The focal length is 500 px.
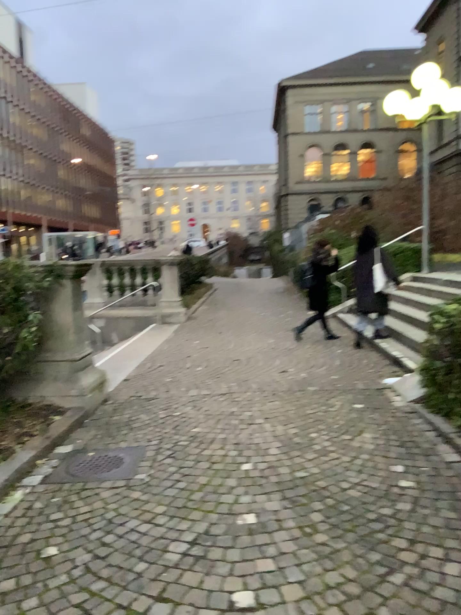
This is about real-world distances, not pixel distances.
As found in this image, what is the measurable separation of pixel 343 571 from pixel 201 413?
96.1 inches

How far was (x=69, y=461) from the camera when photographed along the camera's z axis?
3.62 meters

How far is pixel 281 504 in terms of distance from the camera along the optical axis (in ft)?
9.43

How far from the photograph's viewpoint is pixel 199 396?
4984 millimetres

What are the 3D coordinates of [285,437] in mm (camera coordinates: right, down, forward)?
(439, 1065, 3922)

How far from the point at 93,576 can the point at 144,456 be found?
1.37 metres

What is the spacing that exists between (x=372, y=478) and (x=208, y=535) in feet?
3.74

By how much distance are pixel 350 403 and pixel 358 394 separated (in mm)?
338

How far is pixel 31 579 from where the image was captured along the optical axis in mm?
2295

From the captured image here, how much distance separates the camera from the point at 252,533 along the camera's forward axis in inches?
102

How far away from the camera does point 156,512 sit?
2.87 m

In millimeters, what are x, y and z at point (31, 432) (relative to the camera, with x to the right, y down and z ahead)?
(-1660, 1102, 4203)

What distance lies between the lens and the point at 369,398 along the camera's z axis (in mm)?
4805

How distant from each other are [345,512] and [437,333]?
229 cm

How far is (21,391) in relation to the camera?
4.76 m

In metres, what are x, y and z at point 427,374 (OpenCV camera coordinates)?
(1.72, 0.64, 4.38)

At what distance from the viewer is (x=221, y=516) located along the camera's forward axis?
2.78 metres
